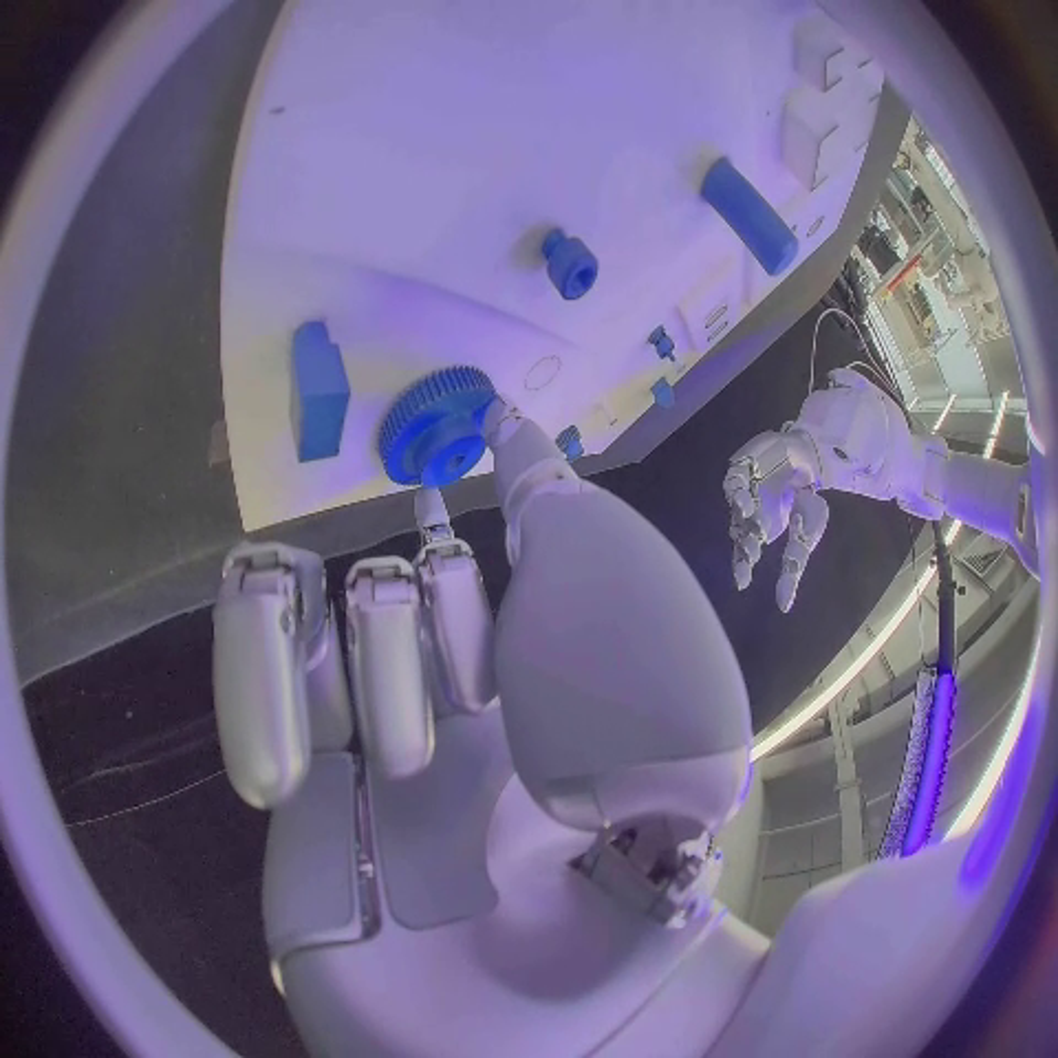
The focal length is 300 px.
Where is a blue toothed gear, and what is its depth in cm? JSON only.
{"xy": [430, 435], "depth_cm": 12.0}
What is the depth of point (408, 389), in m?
0.112
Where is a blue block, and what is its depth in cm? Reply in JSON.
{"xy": [318, 373], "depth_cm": 6.0}
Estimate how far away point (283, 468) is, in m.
0.099
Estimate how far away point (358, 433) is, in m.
0.114
